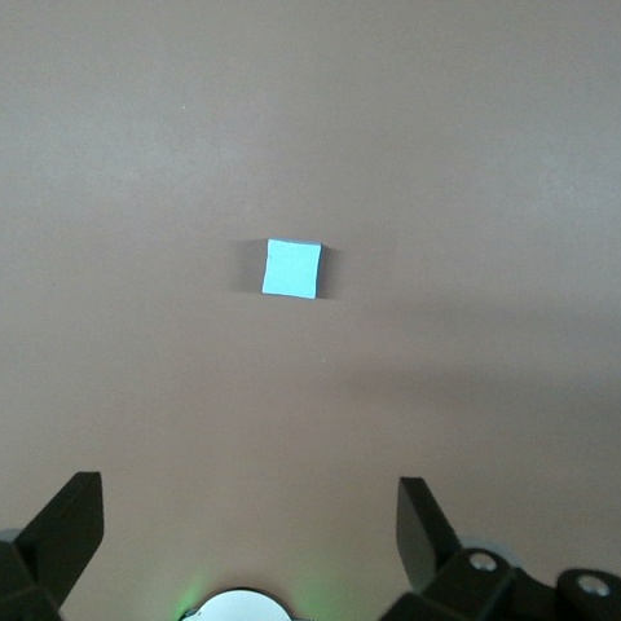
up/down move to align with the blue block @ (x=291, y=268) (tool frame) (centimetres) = up by 8.0
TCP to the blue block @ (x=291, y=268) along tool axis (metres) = 0.397
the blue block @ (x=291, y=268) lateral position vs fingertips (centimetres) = right by 2.0
